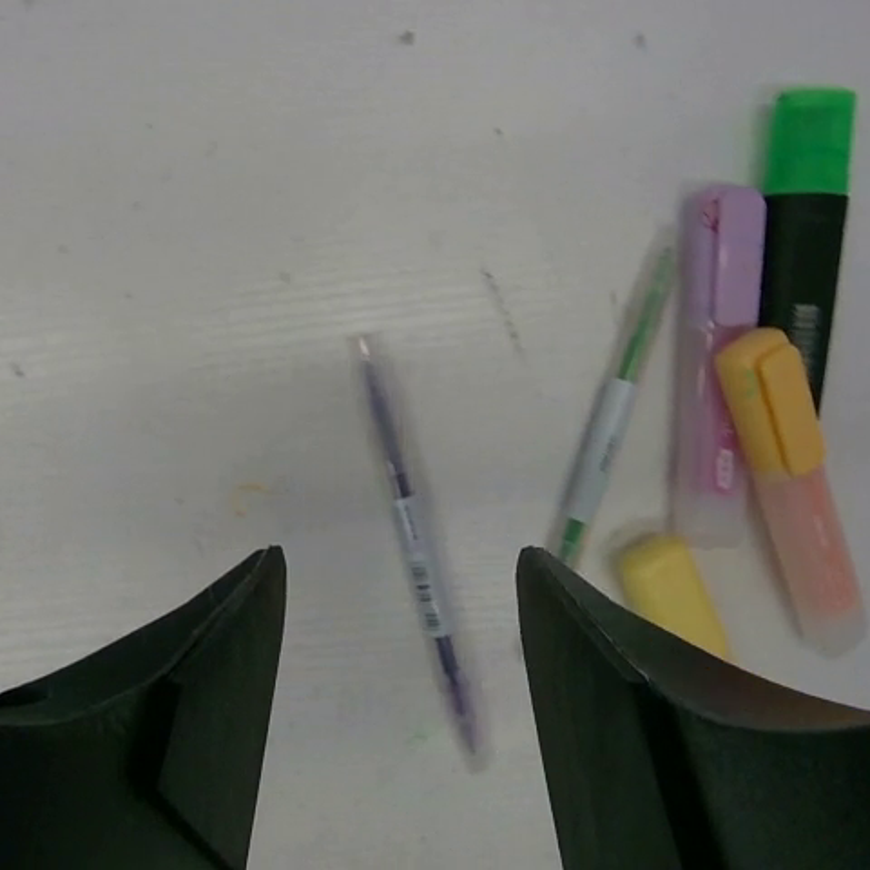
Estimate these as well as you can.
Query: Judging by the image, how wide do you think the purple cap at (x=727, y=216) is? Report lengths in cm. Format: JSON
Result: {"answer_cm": 2.3}
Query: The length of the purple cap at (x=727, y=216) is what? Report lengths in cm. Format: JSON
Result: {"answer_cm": 4.4}
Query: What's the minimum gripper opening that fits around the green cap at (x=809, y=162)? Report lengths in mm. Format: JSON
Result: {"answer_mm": 25}
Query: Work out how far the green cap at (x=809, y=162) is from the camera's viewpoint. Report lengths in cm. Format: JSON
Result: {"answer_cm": 22.4}
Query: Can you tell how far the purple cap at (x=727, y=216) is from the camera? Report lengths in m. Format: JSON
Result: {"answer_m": 0.222}
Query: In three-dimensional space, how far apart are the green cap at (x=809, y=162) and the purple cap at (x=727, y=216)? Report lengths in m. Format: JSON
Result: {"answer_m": 0.033}
